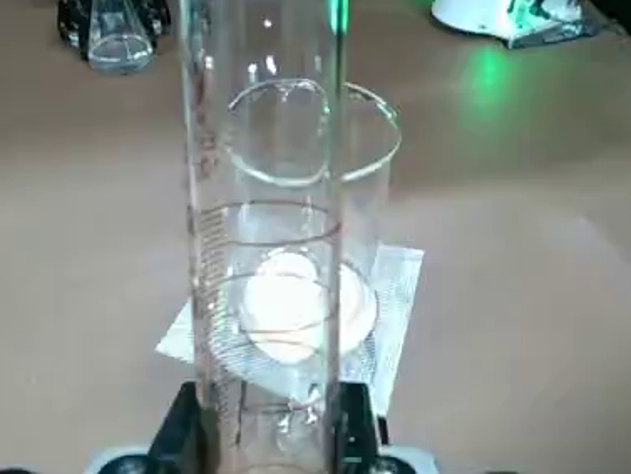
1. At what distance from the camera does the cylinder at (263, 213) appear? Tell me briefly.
It's about 12.1 cm away.
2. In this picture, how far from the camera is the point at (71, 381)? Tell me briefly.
That's 49.7 cm.
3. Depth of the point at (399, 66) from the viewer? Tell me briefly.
Looks like 85.7 cm.
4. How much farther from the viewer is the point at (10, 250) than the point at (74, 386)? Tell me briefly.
10.4 cm behind.
